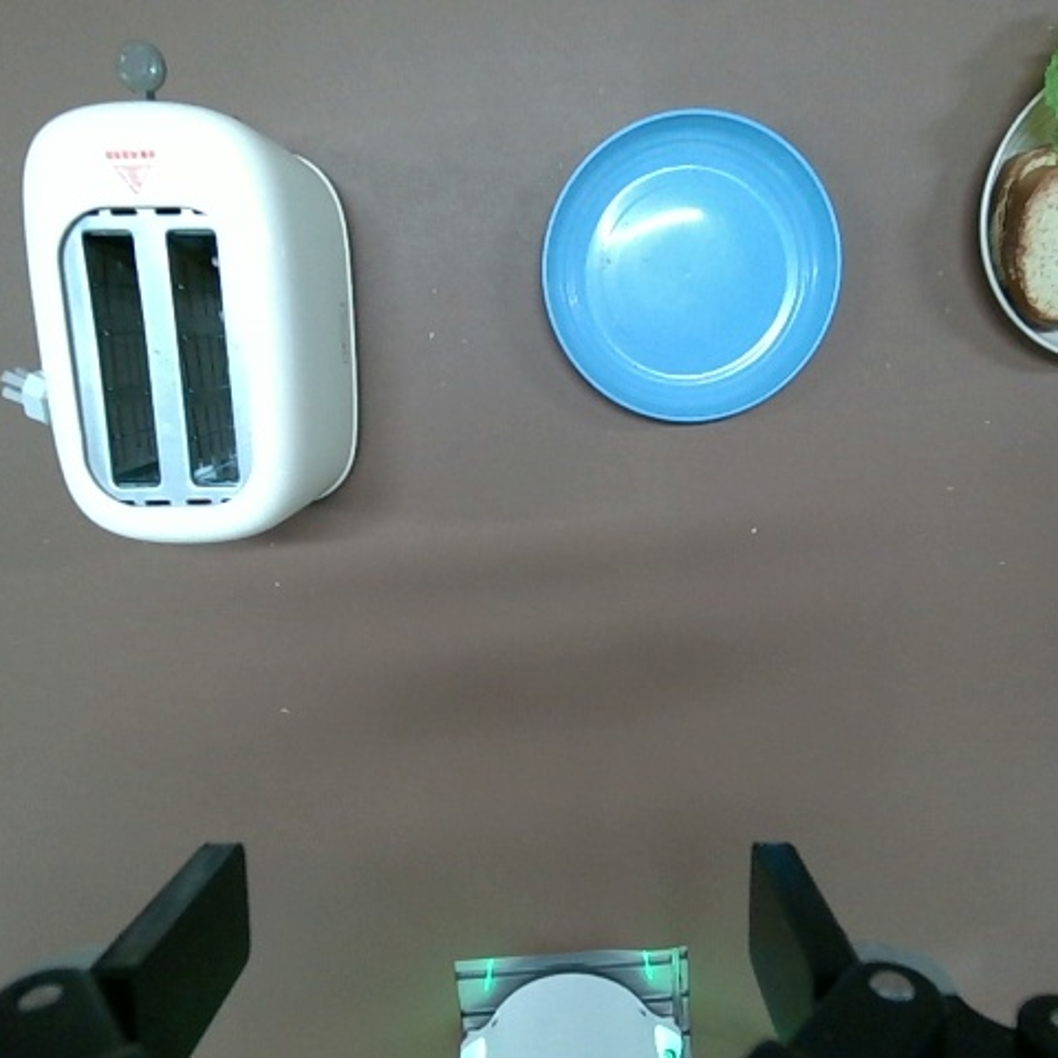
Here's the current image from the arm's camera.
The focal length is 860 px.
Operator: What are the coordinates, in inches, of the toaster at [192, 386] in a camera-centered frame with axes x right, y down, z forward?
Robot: -7.8, -3.2, 18.2
